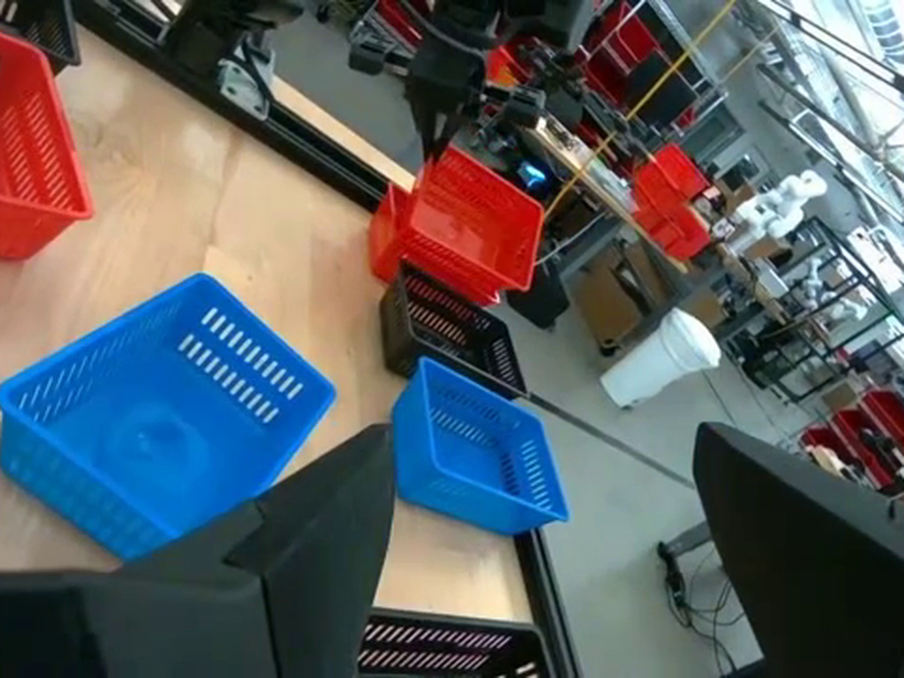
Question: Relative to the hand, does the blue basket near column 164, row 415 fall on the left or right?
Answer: Left.

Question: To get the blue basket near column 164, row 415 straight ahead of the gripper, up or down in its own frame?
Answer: Down.

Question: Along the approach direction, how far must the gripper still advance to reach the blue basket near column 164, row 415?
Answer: Roughly 22.2 cm.

